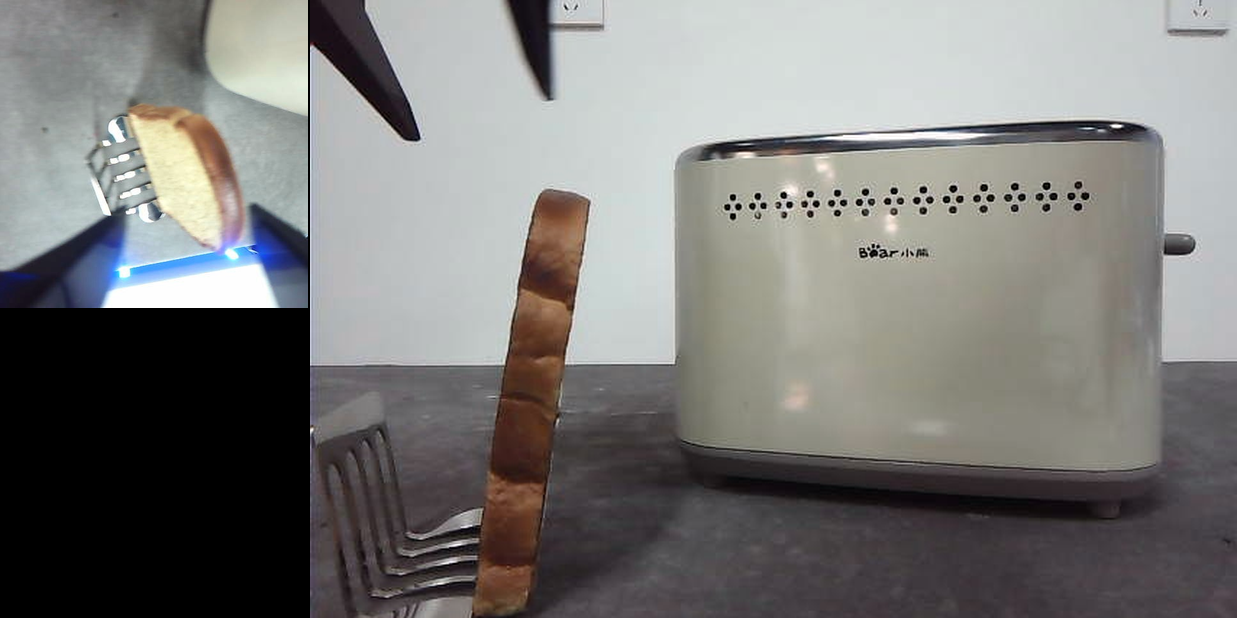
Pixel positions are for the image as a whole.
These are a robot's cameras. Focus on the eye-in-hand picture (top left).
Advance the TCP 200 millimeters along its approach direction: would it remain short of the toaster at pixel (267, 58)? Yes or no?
No.
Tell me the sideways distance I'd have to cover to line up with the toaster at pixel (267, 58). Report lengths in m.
0.052 meters right.
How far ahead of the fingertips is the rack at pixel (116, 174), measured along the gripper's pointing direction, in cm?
Approx. 15.3 centimeters.
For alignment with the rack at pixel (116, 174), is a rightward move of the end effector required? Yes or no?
No.
